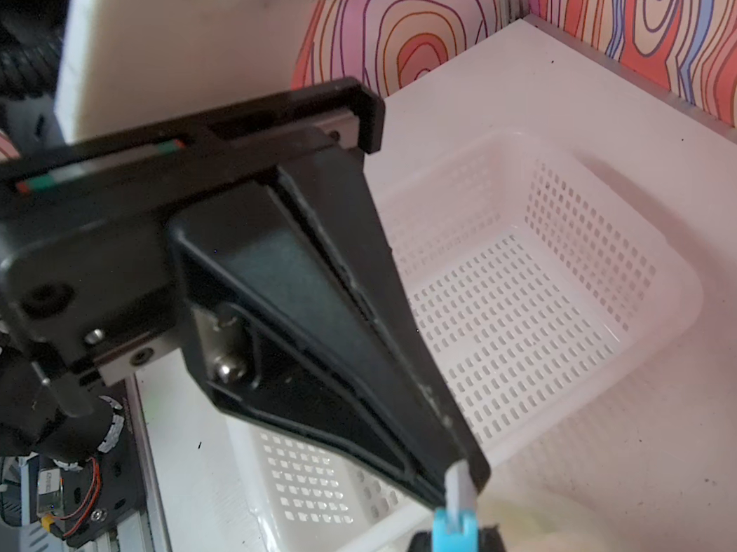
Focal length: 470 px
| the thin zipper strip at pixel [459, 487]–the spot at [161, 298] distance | 3.4 inches. |
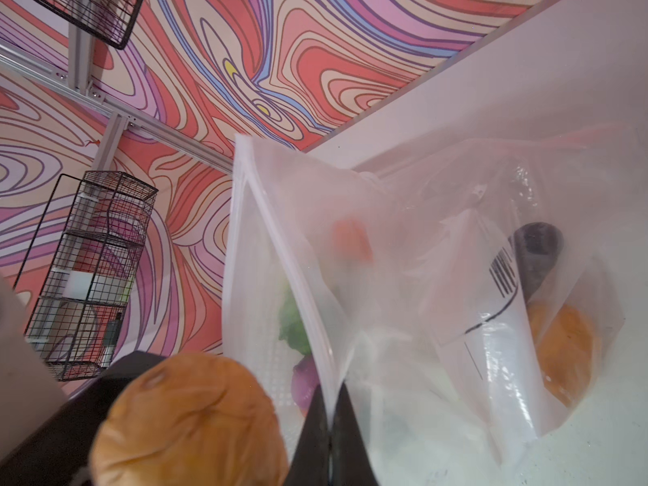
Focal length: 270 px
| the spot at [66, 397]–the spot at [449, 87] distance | 20.7 inches. |
